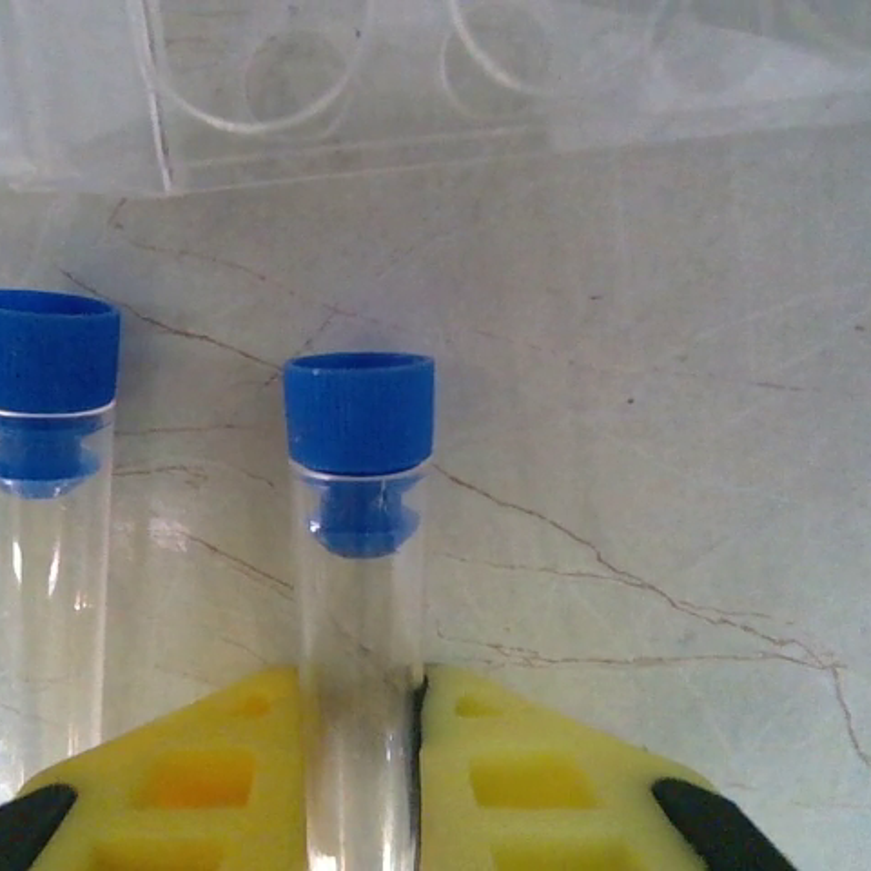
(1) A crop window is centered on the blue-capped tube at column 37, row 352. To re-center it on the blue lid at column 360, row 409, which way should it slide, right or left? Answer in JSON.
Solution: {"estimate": "right"}
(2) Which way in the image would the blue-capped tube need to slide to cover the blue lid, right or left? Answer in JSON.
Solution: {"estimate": "right"}
